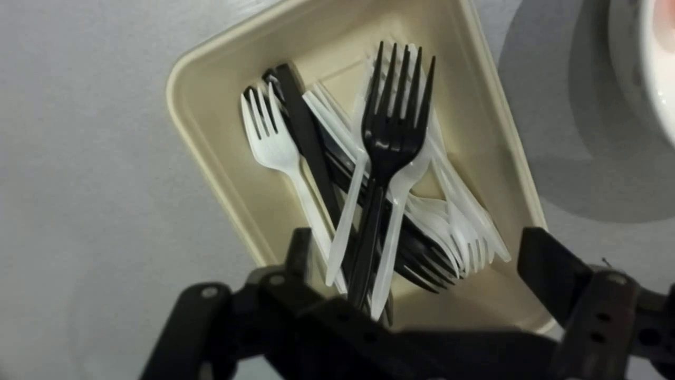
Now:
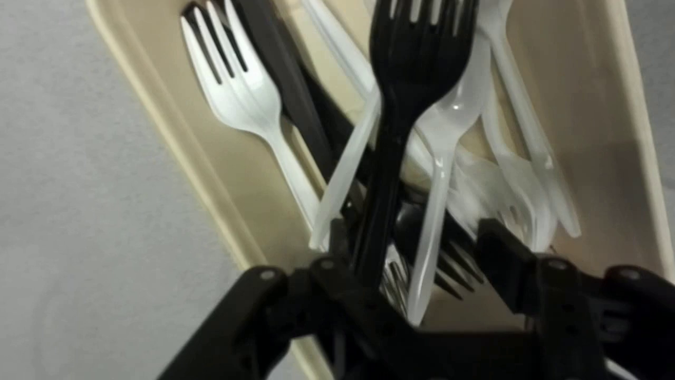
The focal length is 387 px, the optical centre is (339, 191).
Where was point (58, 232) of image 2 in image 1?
[119, 247]
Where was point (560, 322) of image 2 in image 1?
on the gripper
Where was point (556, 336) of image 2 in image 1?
on the gripper
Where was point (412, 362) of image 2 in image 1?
on the gripper
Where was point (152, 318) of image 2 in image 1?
hidden
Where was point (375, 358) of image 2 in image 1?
on the gripper
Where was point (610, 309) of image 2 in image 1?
on the gripper
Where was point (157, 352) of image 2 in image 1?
hidden
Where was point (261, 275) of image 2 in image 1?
on the gripper
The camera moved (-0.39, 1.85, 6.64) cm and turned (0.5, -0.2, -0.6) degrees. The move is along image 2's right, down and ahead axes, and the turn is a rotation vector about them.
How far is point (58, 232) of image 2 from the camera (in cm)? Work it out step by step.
In image 1: (119, 247)
Lens distortion: small
Without the rotation = (119, 247) rotated by (-0.5, 0.2, 0.6) degrees = (120, 248)
Disparity in x = 120 - 58 = 62 px
Pixels from centre = 120 - 339 = -219 px
Depth = (focal length * move right - pixels from centre * move ahead) / disparity = (387 * (-0.39) - (-219) * 6.64) / 62 = (-150.93 - (-1454.16)) / 62 = 1303.23 / 62 = 21.0 cm
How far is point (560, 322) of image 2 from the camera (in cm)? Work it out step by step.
In image 1: it moves with the camera, so can't triangulate
Estimated depth: about 8.9 cm
